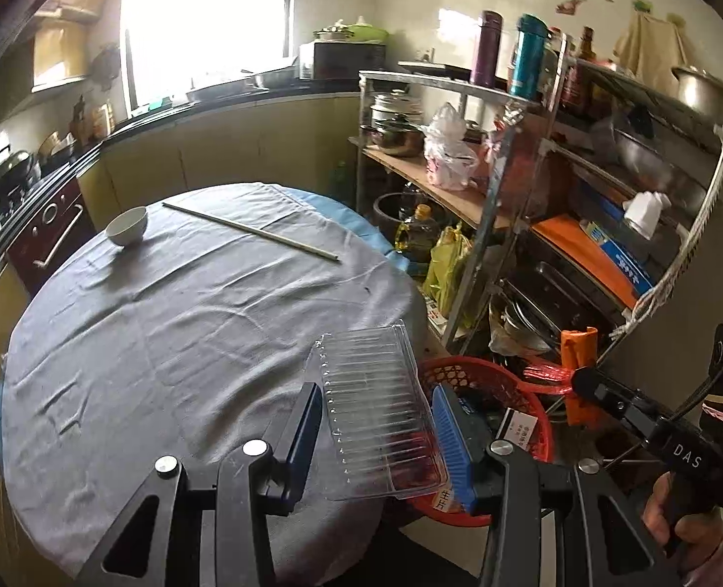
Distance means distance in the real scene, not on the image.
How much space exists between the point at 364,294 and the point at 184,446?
30.8 cm

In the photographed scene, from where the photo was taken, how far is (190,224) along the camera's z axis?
0.582m

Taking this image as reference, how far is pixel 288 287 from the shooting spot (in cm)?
44.3

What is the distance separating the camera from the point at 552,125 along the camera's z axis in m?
0.420

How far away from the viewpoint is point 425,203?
111.0cm

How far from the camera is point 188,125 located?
1.193 meters

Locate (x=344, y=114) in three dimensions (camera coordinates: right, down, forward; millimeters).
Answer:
(-103, -994, 1476)

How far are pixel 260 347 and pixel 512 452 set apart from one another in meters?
0.339

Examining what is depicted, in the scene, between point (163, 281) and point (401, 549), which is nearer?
point (401, 549)

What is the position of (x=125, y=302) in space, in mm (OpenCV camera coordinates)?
(-408, 8, 410)

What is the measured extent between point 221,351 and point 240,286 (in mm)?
120

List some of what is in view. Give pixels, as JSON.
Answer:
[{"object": "clear plastic tray", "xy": [375, 409]}]

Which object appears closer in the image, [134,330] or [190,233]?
[134,330]

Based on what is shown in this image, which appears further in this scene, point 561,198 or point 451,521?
point 561,198

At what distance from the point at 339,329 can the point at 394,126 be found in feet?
2.701

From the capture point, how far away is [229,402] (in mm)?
302

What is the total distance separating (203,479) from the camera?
64mm

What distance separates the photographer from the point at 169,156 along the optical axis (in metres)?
1.232
